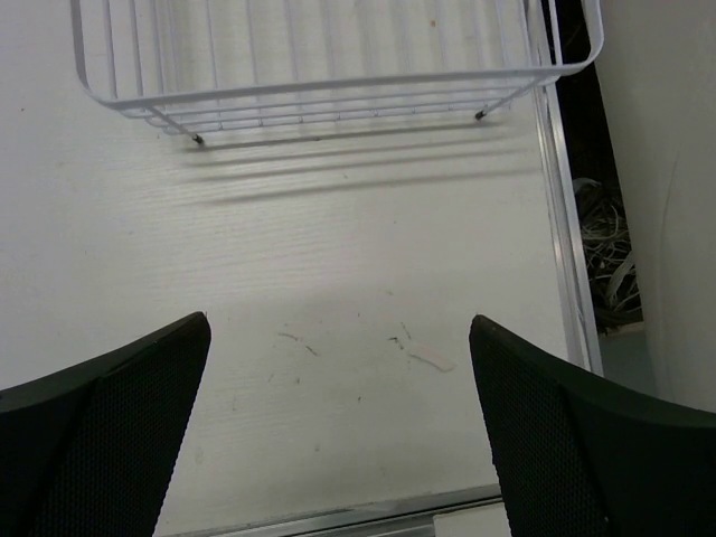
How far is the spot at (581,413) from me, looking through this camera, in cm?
7.6
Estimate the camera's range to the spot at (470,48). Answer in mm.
374
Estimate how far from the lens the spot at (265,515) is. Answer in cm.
34.1
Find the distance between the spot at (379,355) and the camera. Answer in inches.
14.0
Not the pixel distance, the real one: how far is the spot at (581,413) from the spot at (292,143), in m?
0.323
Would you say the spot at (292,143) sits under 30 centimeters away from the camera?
No
